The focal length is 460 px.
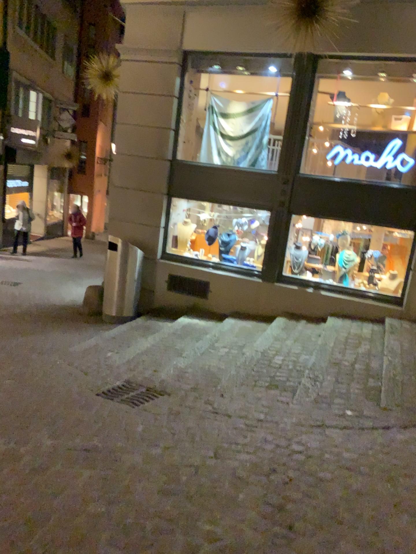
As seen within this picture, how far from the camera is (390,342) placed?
4703mm

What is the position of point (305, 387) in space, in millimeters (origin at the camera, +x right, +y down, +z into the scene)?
(796, 944, 3734)

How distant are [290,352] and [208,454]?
2048 millimetres

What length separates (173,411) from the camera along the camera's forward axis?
3285 mm

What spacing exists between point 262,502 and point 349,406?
140cm

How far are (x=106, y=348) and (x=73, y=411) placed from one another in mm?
1571

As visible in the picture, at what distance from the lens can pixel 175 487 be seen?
2.29m

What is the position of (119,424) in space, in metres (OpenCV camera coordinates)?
(-0.58, 1.01, 3.02)

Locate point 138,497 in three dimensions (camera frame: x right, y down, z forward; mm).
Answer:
(-324, 1074, 2180)

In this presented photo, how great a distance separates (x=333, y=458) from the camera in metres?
2.64

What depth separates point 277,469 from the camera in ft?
8.24

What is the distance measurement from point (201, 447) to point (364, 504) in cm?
95

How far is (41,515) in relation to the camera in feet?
6.62

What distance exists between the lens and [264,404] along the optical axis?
11.3 feet

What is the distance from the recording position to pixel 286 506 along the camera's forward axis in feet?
7.12

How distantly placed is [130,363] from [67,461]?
6.00ft

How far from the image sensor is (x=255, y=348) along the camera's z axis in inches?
184
